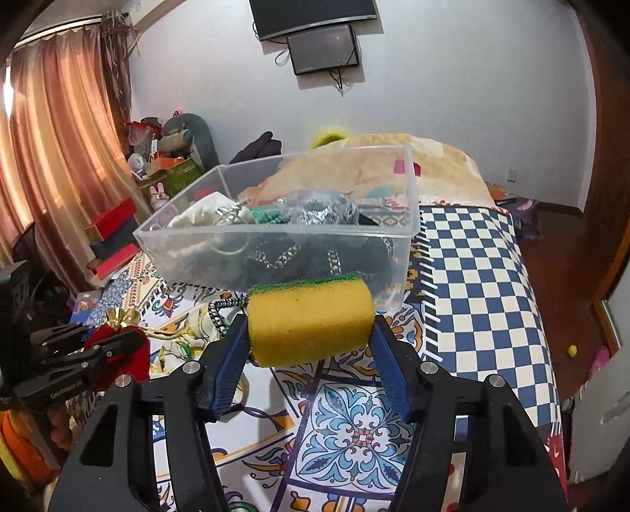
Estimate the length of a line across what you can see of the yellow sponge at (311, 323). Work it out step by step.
Actual span: about 4.1 cm
Opposite edges: (307, 281), (315, 360)
Span in pixels = sqrt((315 - 307)^2 + (360 - 281)^2) = 79 px
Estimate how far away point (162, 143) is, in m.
1.488
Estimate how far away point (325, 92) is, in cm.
125.2
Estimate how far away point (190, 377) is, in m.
0.067
